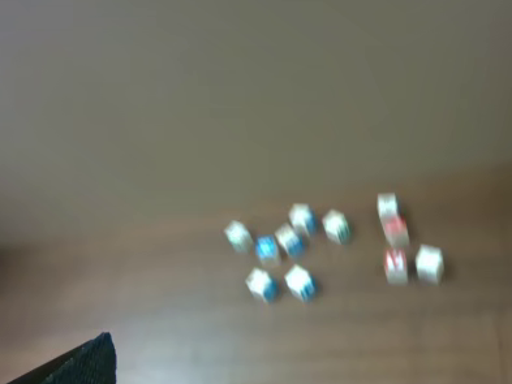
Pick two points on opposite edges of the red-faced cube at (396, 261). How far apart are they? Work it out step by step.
True span ≈ 5.1 cm
Edges: (396, 249), (396, 283)
Span in pixels = 283 - 249 = 34 px
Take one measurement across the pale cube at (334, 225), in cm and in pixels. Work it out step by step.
True span ≈ 5.8 cm
Edges: (328, 212), (344, 242)
Span in pixels = √((344 - 328)² + (242 - 212)²) = 34 px
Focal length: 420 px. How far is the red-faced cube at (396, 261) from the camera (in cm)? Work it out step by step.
Distance from the camera = focal length × true span / span in pixels = 420 × 5.1 / 34 = 63.0 cm
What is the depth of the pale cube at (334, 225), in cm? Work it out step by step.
Distance from the camera = focal length × true span / span in pixels = 420 × 5.8 / 34 = 71.6 cm
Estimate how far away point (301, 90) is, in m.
0.660
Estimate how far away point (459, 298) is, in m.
0.592
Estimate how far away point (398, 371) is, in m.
0.545
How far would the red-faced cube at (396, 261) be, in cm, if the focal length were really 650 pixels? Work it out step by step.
Distance from the camera = focal length × true span / span in pixels = 650 × 5.1 / 34 = 97.5 cm
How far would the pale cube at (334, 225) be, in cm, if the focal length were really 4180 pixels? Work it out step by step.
Distance from the camera = focal length × true span / span in pixels = 4180 × 5.8 / 34 = 713.1 cm
